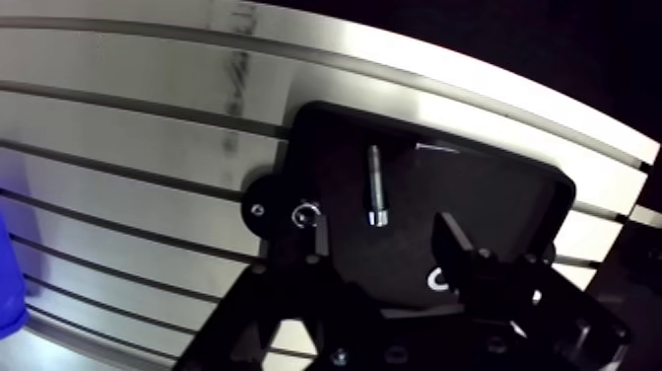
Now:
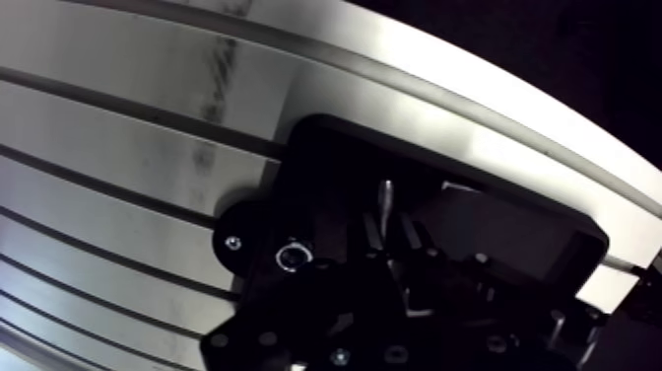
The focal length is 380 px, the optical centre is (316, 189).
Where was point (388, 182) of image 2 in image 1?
[374, 146]
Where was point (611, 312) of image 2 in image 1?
[601, 260]
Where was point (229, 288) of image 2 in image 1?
[256, 253]
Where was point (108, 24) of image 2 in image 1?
[147, 47]
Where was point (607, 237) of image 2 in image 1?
[572, 182]
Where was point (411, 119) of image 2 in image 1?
[386, 99]
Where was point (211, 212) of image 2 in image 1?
[238, 188]
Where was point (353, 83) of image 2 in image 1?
[338, 75]
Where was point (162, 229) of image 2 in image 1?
[199, 207]
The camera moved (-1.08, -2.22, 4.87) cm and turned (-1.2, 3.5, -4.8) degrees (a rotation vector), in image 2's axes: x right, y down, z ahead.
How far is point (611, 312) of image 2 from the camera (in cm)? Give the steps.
Match in image 1: (601, 260)
Lens distortion: too large to triangulate
Estimated depth ~ 23.4 cm
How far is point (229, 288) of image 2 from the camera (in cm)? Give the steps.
Match in image 1: (256, 253)
Lens distortion: small
Without the rotation = (256, 253) rotated by (1.2, -3.5, 4.8) degrees = (227, 239)
Parallax in y = 239 - 288 = -49 px
Pixels from centre = 239 - 189 = 50 px
Depth = (focal length * move down - pixels from centre * move ahead) / parallax = (380 * (-2.22) - 50 * 4.87) / (-49) = (-843.6 - 243.5) / (-49) = -1087.1 / (-49) = 22.2 cm
